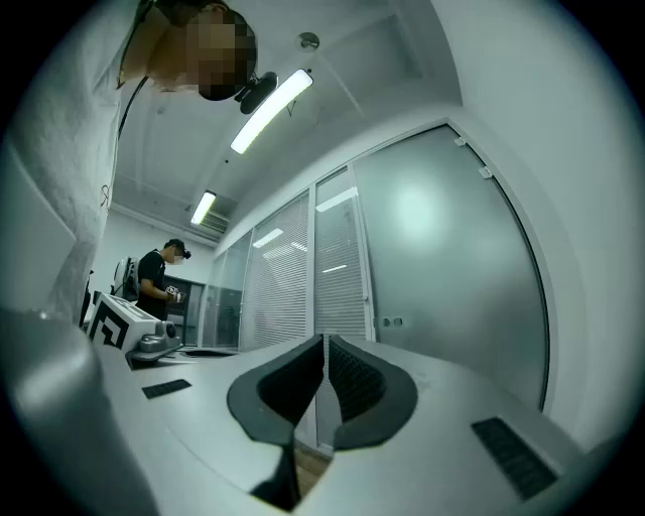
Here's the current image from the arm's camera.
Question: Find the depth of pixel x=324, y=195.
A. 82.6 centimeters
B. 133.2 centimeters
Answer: B.

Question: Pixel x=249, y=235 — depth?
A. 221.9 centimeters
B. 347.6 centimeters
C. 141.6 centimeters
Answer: A.

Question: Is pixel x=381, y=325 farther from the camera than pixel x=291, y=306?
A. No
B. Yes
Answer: A.

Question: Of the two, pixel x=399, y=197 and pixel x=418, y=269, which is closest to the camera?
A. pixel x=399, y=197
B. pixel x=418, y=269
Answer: B.

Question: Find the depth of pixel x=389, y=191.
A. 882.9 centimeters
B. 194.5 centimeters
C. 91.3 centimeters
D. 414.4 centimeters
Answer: C.

